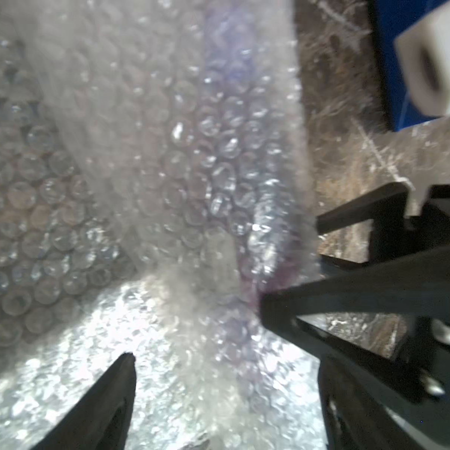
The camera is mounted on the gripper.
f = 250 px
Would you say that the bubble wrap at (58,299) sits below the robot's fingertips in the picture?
No
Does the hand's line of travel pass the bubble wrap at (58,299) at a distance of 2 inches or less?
No
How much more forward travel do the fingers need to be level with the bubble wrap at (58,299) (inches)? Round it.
1 inch
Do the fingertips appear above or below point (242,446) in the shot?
Above
